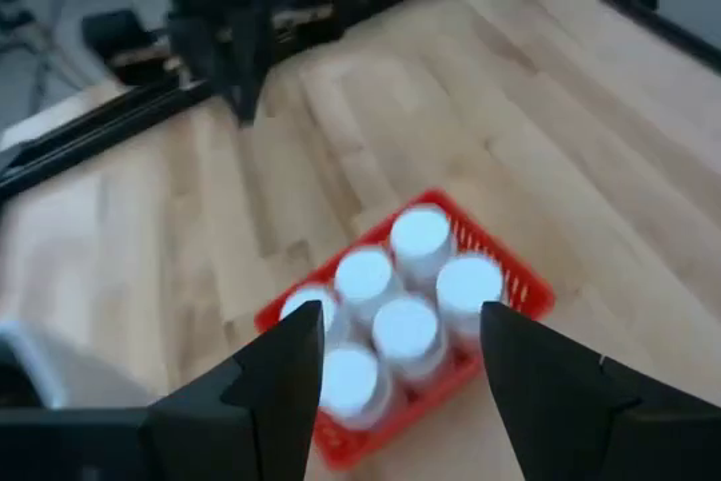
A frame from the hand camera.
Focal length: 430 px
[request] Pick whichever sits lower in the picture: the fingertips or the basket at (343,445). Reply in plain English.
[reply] The basket at (343,445) is lower in the picture.
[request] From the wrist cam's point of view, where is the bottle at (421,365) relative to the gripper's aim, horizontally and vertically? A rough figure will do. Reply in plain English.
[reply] 2 cm right and 8 cm down, roughly.
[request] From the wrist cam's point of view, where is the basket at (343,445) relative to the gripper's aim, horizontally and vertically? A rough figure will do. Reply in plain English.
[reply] 2 cm left and 13 cm down, roughly.
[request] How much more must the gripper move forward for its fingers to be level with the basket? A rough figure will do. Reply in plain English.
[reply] 9 cm more.
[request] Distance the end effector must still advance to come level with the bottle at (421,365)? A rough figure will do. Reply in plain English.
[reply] 10 cm forward.
